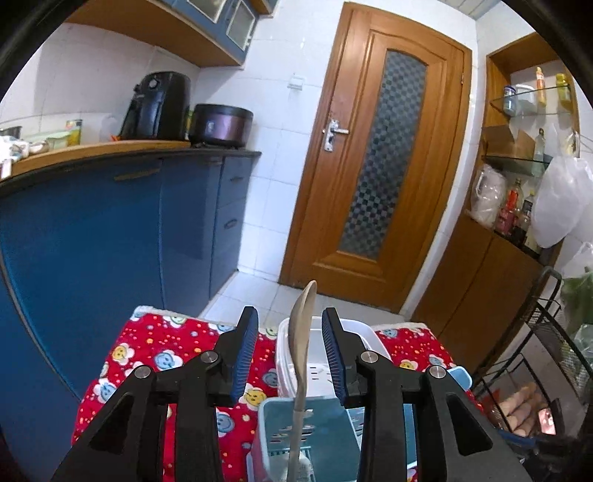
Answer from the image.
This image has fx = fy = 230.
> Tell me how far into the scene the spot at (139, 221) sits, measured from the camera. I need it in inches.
Roughly 19.3 inches.
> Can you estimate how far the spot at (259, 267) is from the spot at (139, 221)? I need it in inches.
Roughly 40.9 inches.
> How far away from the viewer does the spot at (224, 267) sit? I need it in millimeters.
Roughly 1270 millimeters.
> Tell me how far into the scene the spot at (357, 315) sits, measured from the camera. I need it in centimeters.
Roughly 136.1 centimeters.
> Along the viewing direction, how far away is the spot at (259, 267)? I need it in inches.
Roughly 59.0 inches.
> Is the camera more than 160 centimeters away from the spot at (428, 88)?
No.
